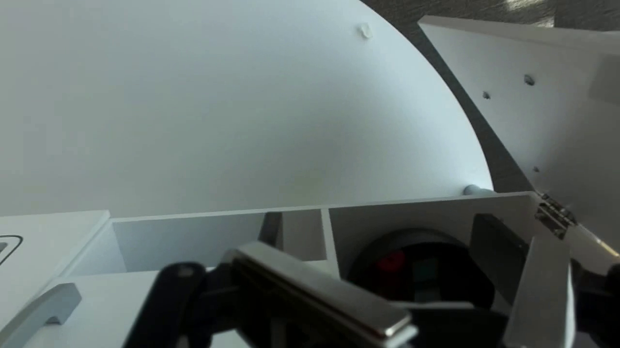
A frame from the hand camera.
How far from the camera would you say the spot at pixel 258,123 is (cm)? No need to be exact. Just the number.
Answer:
44
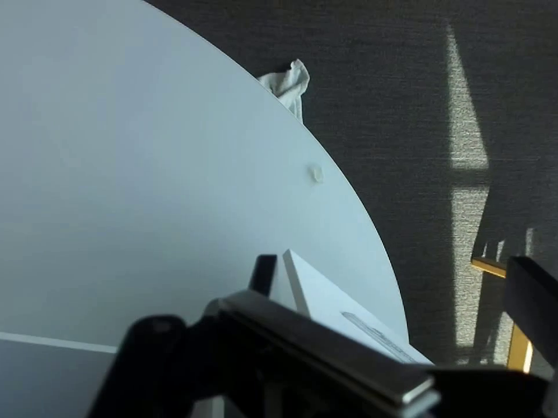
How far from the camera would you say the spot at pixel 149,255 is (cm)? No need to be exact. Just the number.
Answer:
43
